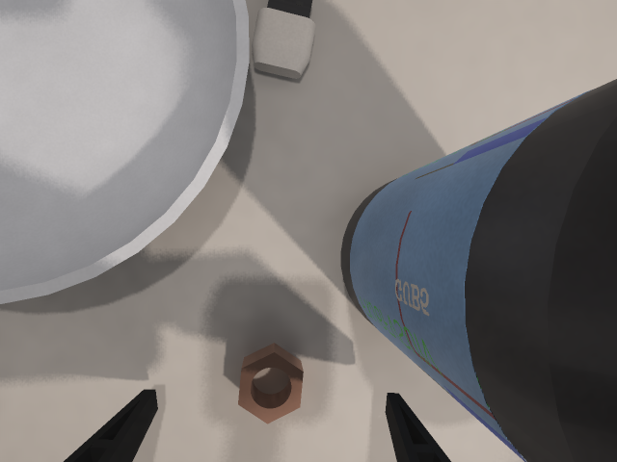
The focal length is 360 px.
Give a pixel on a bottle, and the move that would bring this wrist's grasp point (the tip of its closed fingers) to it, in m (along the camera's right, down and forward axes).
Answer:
(507, 277), offset (0.031, -0.046, -0.071)

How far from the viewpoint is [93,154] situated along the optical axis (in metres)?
0.112

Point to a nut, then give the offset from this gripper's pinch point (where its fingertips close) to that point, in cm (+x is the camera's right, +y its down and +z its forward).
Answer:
[271,401], offset (-0.1, 0.4, 0.8)

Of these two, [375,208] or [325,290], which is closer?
[375,208]

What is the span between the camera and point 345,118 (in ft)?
0.409

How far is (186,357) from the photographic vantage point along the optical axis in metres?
0.118

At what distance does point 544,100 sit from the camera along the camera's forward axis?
13.2cm

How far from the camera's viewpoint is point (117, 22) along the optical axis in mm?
113

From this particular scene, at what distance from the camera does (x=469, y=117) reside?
129 mm

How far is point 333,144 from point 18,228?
0.323 feet

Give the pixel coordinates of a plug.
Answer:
(283, 38)

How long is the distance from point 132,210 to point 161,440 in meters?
0.076

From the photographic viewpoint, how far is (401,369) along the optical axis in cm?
12.6

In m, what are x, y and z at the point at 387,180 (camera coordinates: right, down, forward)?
(0.028, -0.018, 0.126)

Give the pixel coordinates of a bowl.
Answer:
(108, 127)

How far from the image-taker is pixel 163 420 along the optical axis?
11.7cm

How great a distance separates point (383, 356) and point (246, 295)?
5.2 centimetres

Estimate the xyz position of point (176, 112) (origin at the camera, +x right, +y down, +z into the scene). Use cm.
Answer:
(-4.1, -3.7, 11.1)

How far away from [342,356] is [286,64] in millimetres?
99
